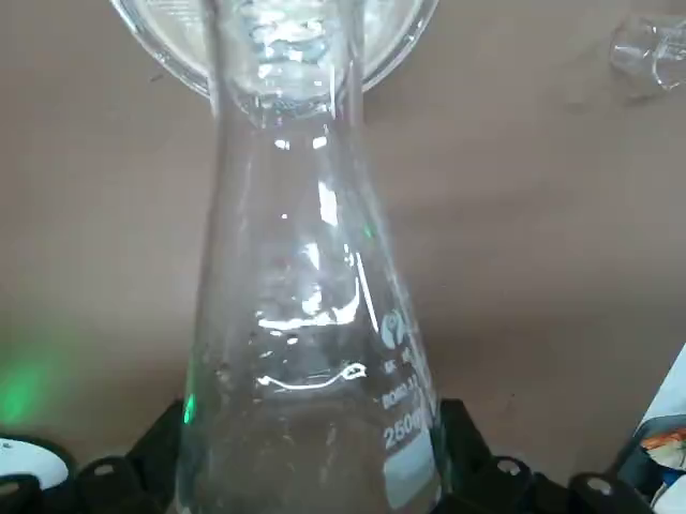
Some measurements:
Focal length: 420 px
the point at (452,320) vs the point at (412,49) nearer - the point at (412,49)
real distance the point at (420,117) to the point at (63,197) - 33.9 cm
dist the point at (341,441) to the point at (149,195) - 31.5 cm
